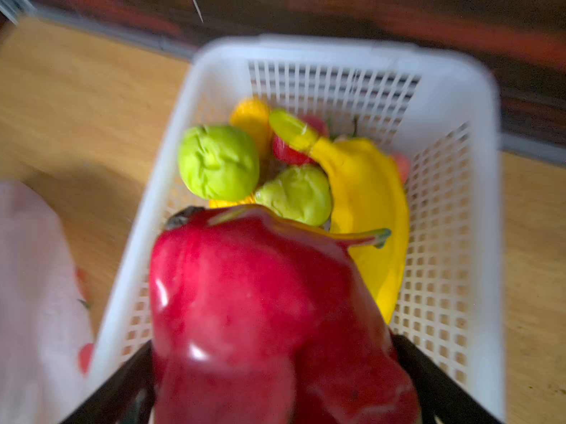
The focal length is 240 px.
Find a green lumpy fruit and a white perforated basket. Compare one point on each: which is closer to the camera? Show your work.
Green lumpy fruit: pixel (218, 153), depth ≈ 18.5 cm
White perforated basket: pixel (421, 96), depth ≈ 21.1 cm
Depths: 18.5 < 21.1
Closer to the camera: green lumpy fruit
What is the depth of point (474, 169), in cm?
18.1
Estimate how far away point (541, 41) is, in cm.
20.7
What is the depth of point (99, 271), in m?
0.303
